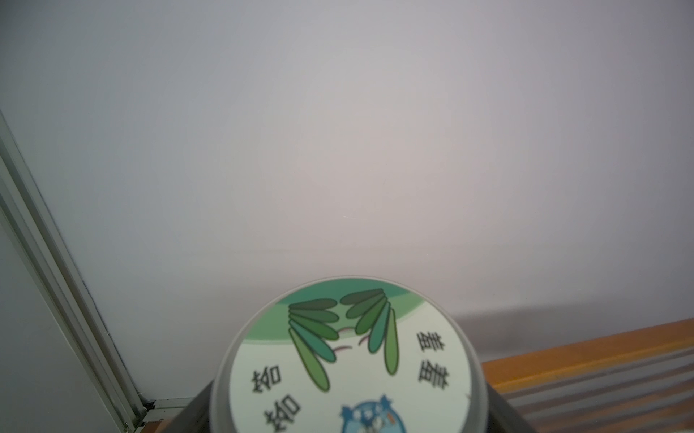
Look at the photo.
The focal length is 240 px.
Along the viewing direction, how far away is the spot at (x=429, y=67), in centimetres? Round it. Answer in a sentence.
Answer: The spot at (x=429, y=67) has a depth from the camera of 28cm.
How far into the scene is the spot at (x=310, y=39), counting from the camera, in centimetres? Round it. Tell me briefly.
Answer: The spot at (x=310, y=39) is at a depth of 26cm.
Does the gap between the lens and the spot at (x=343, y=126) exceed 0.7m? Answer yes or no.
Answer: no
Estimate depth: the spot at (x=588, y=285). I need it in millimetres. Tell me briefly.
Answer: The spot at (x=588, y=285) lies at roughly 403mm from the camera.
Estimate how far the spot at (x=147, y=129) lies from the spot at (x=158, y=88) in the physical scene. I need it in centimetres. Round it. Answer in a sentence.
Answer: In the real scene, the spot at (x=158, y=88) and the spot at (x=147, y=129) are separated by 5cm, point to point.
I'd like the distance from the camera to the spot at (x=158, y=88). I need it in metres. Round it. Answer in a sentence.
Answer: The range from the camera to the spot at (x=158, y=88) is 0.27m.
